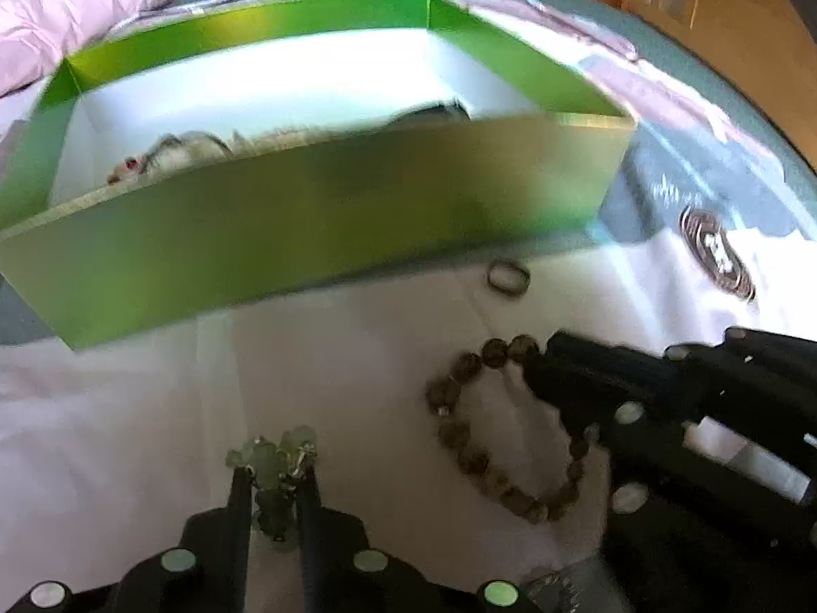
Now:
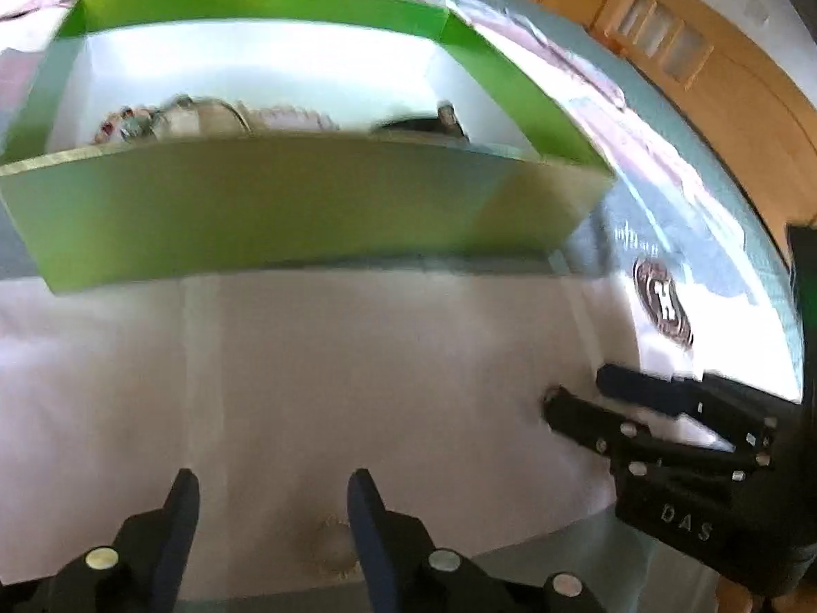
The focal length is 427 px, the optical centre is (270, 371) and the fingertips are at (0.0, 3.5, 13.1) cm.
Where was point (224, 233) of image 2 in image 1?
[230, 265]
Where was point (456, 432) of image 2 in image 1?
[496, 435]
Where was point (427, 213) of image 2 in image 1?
[442, 205]
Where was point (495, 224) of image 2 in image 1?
[520, 203]
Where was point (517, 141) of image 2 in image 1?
[525, 110]
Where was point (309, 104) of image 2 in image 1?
[309, 120]
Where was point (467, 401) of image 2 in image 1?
[508, 401]
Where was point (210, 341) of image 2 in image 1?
[226, 378]
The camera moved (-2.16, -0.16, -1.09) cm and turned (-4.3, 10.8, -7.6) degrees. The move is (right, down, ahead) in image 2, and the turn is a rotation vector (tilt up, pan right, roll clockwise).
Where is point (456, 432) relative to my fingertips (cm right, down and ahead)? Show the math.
Match in image 1: (496, 435)
Lens distortion: too large to triangulate
Depth by eye ~ 16.1 cm
Right of the camera ~ 7.5 cm
Down from the camera ~ 2.5 cm
Offset = (right, down, depth) - fingertips = (7.5, 2.5, 16.1) - (0.0, 3.5, 13.1) = (7.5, -1.0, 3.0) cm
Is that point where the fingertips would close? no
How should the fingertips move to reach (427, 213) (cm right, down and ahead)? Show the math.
Match in image 1: (442, 205)
Lens distortion: significant, but it mostly cancels in the depth
With the camera's turn undone = (442, 205) rotated by (4.3, -10.8, 7.6) degrees = (379, 197)
Shift in x = 379 - 427 = -48 px
Pixels from centre = 379 - 270 = 109 px
Depth = (focal length * move right - pixels from centre * move ahead) / shift = (427 * (-2.16) - 109 * (-1.09)) / (-48) = (-922.32 - (-118.81)) / (-48) = -803.51 / (-48) = 16.7 cm
Right of the camera ~ 6.8 cm
Down from the camera ~ -6.8 cm
Offset = (right, down, depth) - fingertips = (6.8, -6.8, 16.7) - (0.0, 3.5, 13.1) = (6.8, -10.3, 3.6) cm
Is that point where the fingertips would close? no
